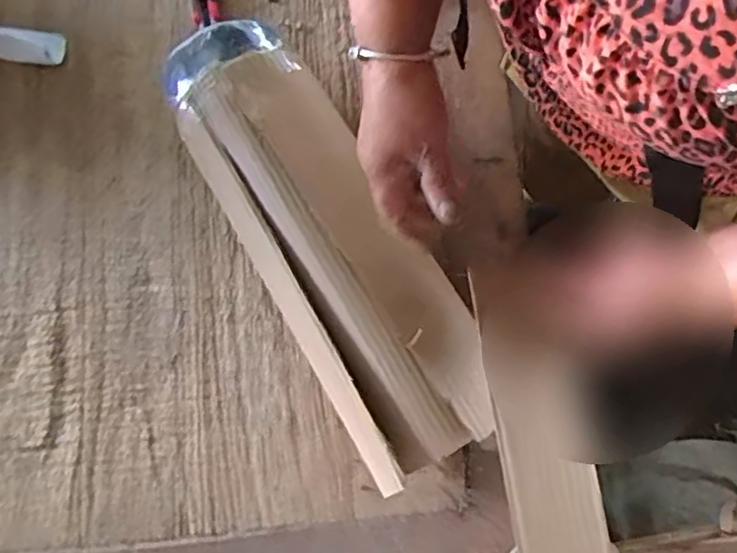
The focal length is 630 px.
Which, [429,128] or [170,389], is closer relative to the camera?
[429,128]

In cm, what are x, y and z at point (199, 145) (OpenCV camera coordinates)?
(-15.2, -12.2, 61.6)

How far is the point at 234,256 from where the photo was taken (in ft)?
2.260

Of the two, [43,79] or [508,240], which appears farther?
[43,79]

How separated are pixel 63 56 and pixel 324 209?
1.310ft

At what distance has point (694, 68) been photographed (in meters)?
0.203

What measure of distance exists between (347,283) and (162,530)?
12.22 inches

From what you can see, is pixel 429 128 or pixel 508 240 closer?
pixel 429 128

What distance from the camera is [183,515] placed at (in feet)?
2.123

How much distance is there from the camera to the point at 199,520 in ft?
2.113

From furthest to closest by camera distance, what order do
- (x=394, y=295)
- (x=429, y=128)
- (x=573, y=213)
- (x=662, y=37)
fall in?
(x=573, y=213) > (x=394, y=295) > (x=429, y=128) > (x=662, y=37)

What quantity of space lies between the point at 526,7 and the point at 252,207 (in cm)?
35.1

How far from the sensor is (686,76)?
208 mm

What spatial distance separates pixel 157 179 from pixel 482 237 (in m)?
0.358

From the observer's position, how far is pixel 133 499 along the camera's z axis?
2.153 ft

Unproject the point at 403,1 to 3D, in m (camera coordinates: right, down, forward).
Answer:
(0.024, -0.174, 0.400)

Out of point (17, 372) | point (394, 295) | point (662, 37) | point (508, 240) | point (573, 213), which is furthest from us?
point (573, 213)

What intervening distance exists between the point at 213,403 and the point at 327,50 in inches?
15.55

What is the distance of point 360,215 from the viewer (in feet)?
1.901

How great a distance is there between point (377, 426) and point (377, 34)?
302 mm

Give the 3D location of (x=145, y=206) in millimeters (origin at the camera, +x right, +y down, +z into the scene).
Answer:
(-233, -75, 718)

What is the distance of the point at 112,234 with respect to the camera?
715mm

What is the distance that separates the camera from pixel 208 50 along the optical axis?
593 millimetres
